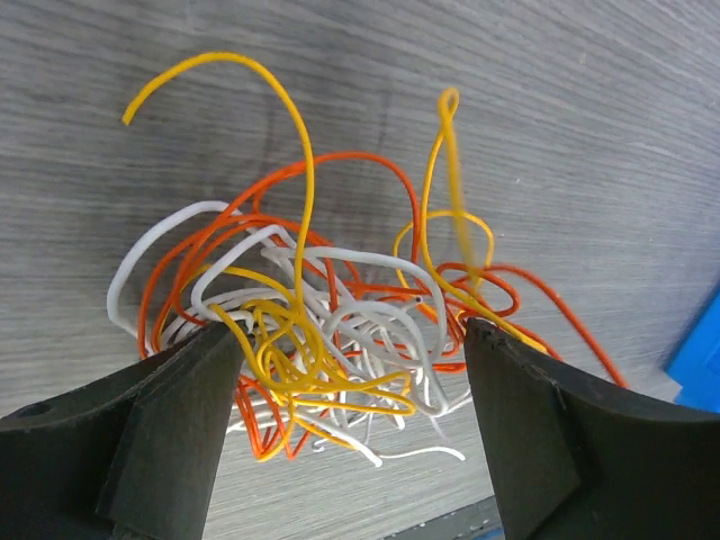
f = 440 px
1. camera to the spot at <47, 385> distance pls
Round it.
Looks like 13 cm.
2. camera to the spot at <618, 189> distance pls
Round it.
Looks like 23 cm.
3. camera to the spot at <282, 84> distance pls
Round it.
Looks like 12 cm.
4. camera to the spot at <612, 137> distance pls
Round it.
Looks like 21 cm.
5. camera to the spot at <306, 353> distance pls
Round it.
Looks like 14 cm.
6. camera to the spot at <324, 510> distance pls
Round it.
Looks like 24 cm.
